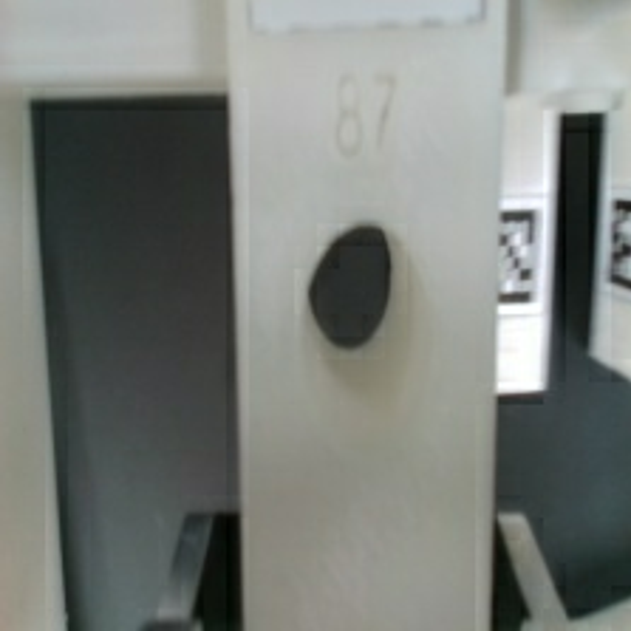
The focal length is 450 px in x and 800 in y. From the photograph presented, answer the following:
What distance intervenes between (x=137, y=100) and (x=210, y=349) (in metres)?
0.066

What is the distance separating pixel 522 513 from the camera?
21.0cm

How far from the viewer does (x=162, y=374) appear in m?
0.203

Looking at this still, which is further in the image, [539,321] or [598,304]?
[598,304]

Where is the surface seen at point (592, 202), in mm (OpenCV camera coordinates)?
(120, -28, 193)

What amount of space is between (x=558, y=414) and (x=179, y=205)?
0.178 metres

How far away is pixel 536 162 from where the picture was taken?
16.9cm

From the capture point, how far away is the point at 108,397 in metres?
0.204

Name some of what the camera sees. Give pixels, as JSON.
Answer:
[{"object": "white panel", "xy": [369, 423]}]

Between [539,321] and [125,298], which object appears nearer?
[539,321]

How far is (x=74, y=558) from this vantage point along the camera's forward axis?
21.4cm

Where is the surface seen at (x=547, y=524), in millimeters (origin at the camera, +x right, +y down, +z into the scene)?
(109, 55, 210)

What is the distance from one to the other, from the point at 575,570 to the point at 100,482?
0.225 meters

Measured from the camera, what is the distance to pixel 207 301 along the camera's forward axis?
196 millimetres

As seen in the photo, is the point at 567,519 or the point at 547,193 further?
the point at 567,519

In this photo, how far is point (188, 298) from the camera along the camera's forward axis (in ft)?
0.646

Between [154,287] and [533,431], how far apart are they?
175mm

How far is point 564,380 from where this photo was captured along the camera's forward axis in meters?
0.202
